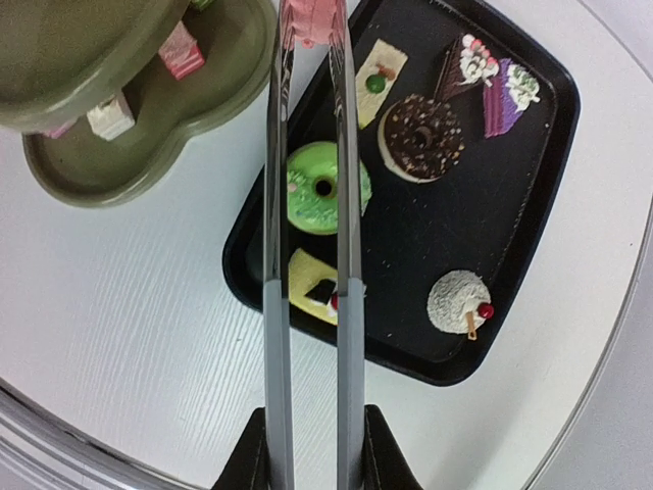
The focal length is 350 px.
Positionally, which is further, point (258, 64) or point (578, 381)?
point (578, 381)

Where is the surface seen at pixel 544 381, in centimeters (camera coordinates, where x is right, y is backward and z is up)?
(25.6, -32.2, -15.4)

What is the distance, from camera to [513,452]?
32.8 centimetres

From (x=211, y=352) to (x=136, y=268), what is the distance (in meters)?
0.093

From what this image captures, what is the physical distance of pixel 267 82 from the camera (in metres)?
0.257

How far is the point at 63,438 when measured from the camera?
257 mm

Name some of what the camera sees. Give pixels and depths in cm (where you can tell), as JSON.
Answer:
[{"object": "green stand", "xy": [103, 168], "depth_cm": 24.4}, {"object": "black tray", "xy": [510, 204], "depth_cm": 29.6}, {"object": "pink cake", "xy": [311, 18]}]

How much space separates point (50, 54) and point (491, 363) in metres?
0.412

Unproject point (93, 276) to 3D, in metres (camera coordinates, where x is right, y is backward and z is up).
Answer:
(-0.192, -0.255, -0.026)

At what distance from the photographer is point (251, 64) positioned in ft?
0.828

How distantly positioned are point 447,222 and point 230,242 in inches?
7.11

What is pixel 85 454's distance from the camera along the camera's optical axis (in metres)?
0.259

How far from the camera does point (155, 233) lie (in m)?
0.260

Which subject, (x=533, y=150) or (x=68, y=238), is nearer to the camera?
(x=68, y=238)

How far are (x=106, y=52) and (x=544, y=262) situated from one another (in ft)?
1.264

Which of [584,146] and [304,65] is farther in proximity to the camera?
[584,146]

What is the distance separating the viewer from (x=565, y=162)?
27.6cm

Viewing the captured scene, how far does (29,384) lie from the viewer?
25.2 cm
